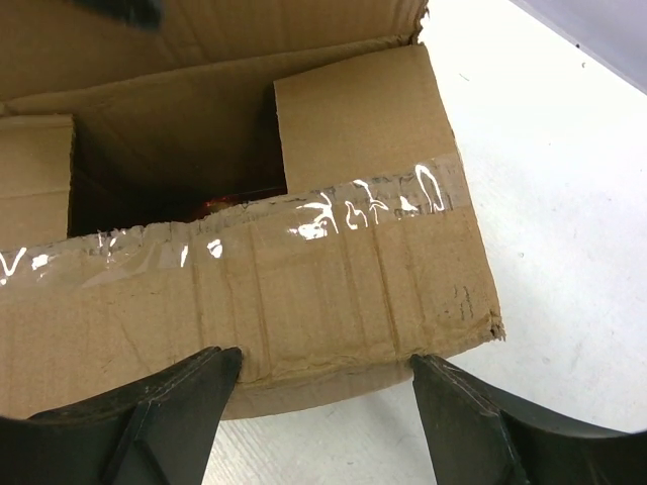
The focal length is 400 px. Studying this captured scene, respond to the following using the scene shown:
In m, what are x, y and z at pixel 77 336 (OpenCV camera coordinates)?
(-0.095, 0.037, 0.153)

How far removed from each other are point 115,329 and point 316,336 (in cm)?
7.8

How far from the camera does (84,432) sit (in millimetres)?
58

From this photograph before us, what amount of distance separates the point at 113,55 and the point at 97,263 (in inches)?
3.41

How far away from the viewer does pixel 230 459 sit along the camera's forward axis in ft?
0.919

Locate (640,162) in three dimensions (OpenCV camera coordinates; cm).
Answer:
(27.0, -6.7, 33.3)

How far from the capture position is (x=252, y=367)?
145 millimetres

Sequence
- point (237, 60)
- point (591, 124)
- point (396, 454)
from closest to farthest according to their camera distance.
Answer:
1. point (237, 60)
2. point (396, 454)
3. point (591, 124)

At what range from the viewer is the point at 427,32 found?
0.390m

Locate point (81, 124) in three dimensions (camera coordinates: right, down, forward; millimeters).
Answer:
(-115, -56, 189)

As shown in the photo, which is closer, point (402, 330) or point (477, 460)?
point (477, 460)

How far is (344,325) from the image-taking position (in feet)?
0.482

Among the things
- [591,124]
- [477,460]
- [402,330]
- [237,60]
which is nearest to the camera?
[477,460]

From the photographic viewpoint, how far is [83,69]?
0.166m

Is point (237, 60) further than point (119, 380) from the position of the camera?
Yes

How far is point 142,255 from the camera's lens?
16.1 centimetres

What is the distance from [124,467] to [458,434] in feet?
0.238

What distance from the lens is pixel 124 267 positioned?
0.525 feet

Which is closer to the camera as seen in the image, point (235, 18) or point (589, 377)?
point (235, 18)

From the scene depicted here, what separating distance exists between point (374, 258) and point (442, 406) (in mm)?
62

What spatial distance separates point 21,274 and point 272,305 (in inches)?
4.14

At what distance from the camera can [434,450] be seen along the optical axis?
114 mm

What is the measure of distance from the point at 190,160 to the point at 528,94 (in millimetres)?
306
